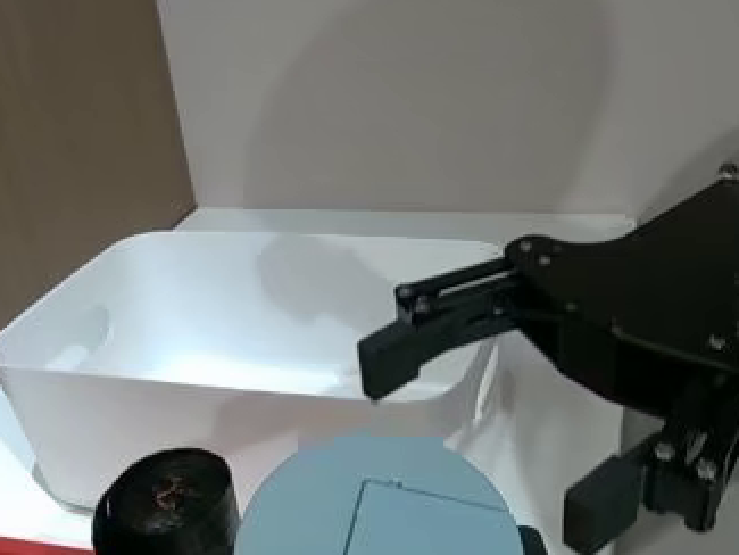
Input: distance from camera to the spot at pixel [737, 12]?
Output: 809 millimeters
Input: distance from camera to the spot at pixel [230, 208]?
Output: 1023 millimeters
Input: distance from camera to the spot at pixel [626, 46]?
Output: 844 millimeters
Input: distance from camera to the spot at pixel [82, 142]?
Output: 828 millimeters
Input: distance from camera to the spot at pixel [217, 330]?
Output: 698 millimeters
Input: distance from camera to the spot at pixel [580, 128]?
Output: 891 millimeters
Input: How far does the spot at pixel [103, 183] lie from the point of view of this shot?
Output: 862 millimeters
